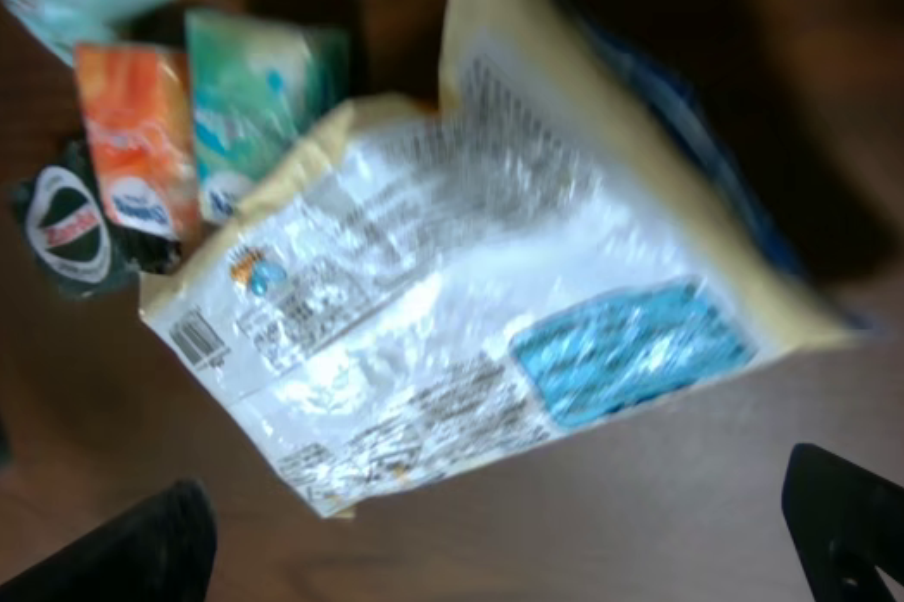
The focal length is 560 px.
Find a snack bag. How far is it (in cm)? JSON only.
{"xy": [131, 76], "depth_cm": 20.7}
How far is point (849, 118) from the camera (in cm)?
13.7
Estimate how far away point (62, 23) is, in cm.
21.2
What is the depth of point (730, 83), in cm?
14.6
